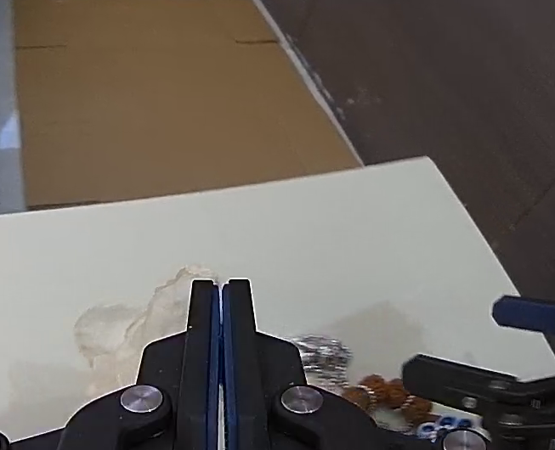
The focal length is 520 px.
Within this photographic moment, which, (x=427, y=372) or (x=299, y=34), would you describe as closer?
(x=427, y=372)

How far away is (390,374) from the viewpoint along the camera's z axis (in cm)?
33.2

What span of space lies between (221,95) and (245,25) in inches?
12.44

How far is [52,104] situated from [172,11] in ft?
1.58

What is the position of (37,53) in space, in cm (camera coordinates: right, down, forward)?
(-52.7, -37.2, 102.3)

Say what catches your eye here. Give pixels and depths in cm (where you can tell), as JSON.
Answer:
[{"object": "thin translucent bag", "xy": [145, 317]}, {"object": "beads", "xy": [375, 394], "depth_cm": 30.4}]

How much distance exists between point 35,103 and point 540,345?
957mm

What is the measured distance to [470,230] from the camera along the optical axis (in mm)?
435

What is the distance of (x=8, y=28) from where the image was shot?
3.419 feet

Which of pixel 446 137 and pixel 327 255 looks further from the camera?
pixel 446 137

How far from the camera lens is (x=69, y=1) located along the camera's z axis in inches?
45.76

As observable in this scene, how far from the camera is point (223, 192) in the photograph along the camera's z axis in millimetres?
377

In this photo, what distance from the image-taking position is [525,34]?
0.72 m

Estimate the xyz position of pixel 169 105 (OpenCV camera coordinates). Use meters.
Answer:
(-0.225, -0.249, 1.059)

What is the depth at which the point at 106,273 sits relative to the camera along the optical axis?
0.31m

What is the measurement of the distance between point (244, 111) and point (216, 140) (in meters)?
0.12

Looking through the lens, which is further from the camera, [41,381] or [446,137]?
[446,137]

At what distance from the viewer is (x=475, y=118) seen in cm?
84.9
